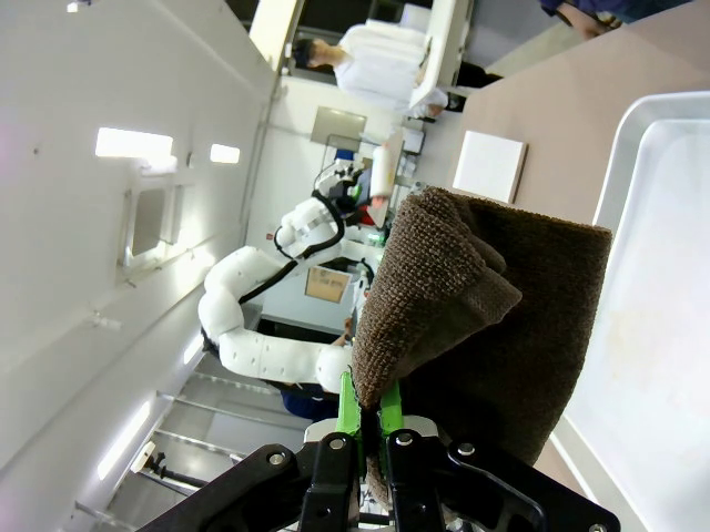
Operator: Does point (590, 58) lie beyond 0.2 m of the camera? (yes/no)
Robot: yes
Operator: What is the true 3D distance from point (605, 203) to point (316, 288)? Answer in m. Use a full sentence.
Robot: In the real scene, point (605, 203) and point (316, 288) are separated by 3.2 m, point to point.
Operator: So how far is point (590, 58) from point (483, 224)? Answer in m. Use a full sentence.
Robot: Point (590, 58) and point (483, 224) are 0.5 m apart.
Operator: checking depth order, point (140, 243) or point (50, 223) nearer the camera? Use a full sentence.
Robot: Between point (140, 243) and point (50, 223), the one that comes first in depth is point (50, 223).
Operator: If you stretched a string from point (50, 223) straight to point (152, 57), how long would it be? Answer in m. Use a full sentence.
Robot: Point (50, 223) and point (152, 57) are 1.4 m apart.
